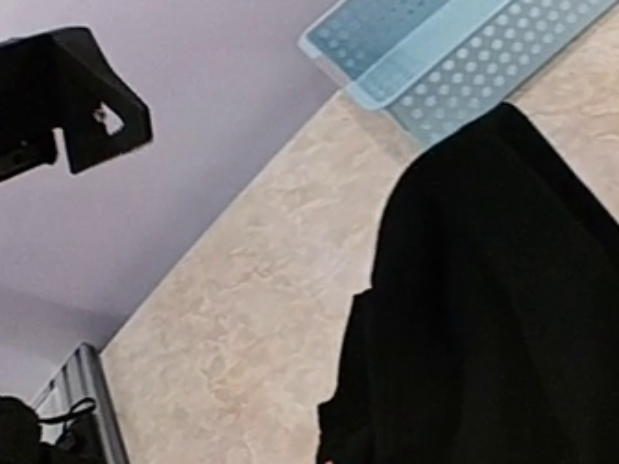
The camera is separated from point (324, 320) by 20 in.
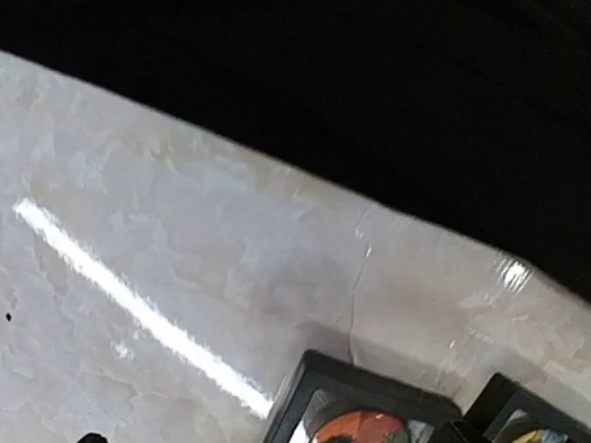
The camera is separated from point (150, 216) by 7 in.
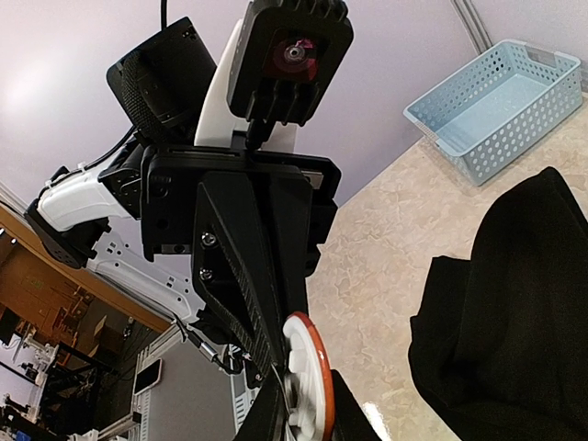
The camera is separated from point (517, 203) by 9 in.
